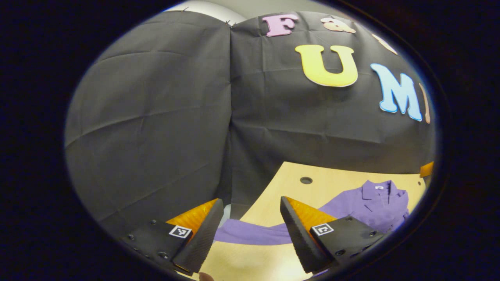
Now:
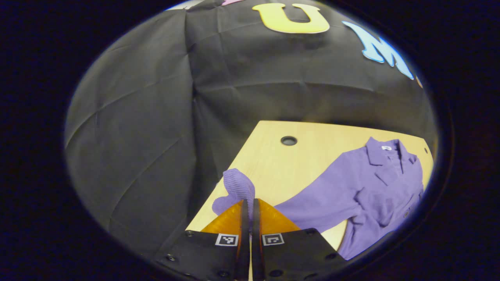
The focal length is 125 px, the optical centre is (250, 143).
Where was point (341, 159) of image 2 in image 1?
[341, 195]
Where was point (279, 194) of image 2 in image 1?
hidden
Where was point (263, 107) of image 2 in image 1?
[287, 152]
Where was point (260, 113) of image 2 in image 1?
[284, 156]
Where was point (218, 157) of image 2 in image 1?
[236, 184]
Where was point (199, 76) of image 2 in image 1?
[238, 110]
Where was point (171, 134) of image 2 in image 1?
[204, 156]
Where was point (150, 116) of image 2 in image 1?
[190, 137]
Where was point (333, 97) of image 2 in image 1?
[344, 148]
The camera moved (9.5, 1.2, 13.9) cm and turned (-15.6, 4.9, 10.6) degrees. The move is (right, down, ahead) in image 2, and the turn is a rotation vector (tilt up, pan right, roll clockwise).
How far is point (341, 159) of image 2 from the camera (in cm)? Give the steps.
Same point in image 1: (341, 195)
Lens distortion: too large to triangulate
Depth by eye ≈ 28.2 cm
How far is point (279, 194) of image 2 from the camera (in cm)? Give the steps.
Same point in image 1: hidden, so can't triangulate
Depth by eye ≈ 25.2 cm
